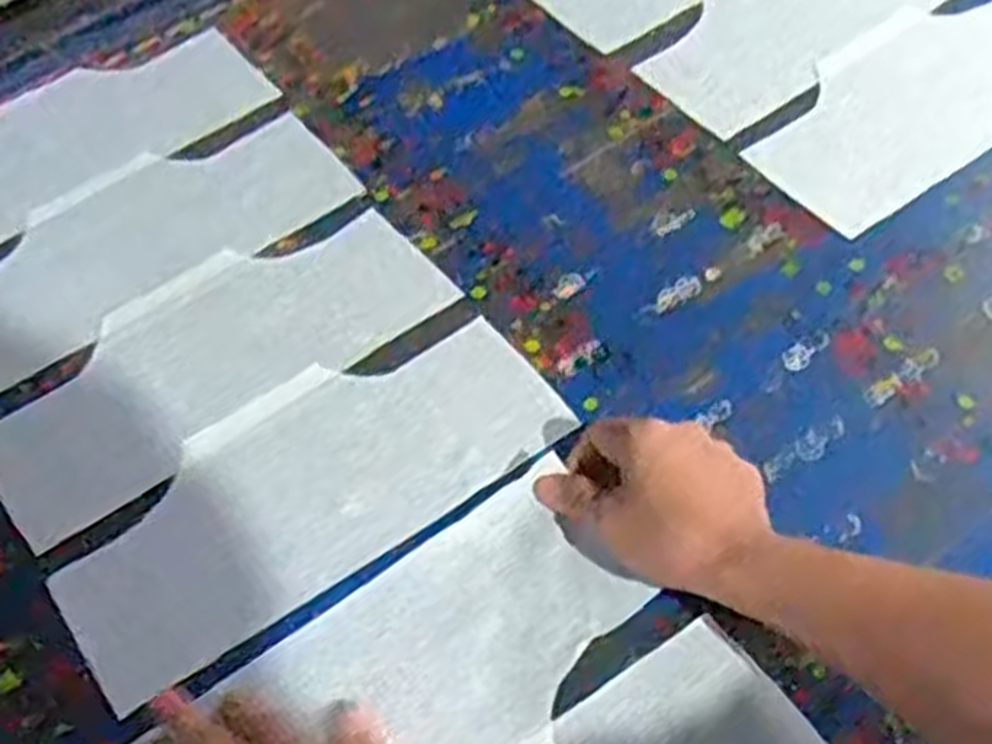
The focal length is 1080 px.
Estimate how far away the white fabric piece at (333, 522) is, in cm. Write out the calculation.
Endpoints: (78, 645), (528, 362)
Actual size ~ 30.3 cm
Apparent size = sqrt((528 - 78)**2 + (645 - 362)**2) = 532 px
Depth = focal length * actual size / apparent size = 1080 * 30.3 / 532 = 61.5 cm
